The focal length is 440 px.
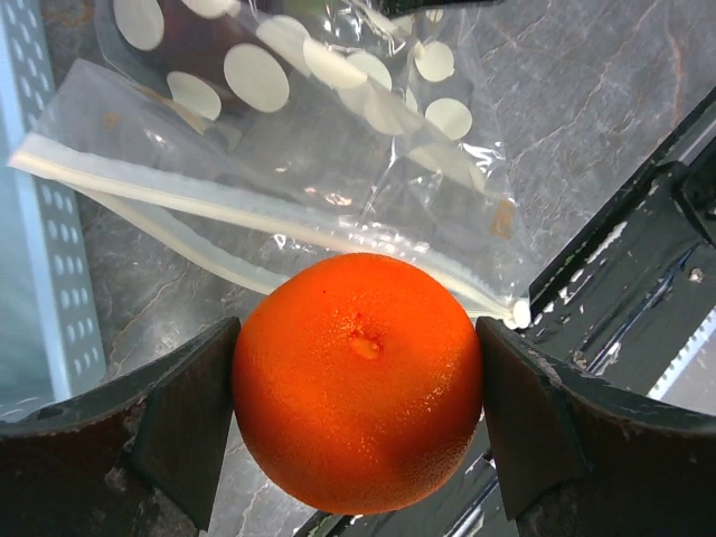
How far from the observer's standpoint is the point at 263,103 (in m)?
0.202

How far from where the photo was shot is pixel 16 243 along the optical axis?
0.710 feet

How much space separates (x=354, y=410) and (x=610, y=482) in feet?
0.184

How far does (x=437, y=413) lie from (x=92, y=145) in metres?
0.152

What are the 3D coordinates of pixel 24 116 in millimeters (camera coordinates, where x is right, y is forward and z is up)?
(-122, 154, 54)

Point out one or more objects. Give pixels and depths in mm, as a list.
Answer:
- orange fake fruit (358, 382): 109 mm

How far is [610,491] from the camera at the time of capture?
0.222 ft

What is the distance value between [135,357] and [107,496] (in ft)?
0.612

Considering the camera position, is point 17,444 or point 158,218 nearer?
point 17,444

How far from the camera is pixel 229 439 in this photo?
25.1 cm

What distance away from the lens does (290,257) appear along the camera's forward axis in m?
0.260

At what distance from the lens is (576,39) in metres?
0.322

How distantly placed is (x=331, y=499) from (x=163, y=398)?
0.161ft

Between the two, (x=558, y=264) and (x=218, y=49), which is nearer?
(x=218, y=49)

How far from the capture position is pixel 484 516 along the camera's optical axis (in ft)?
0.966

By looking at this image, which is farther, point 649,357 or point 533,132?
point 649,357

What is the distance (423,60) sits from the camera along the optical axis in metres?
0.284

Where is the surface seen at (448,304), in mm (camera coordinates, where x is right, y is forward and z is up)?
(24, 126, -11)
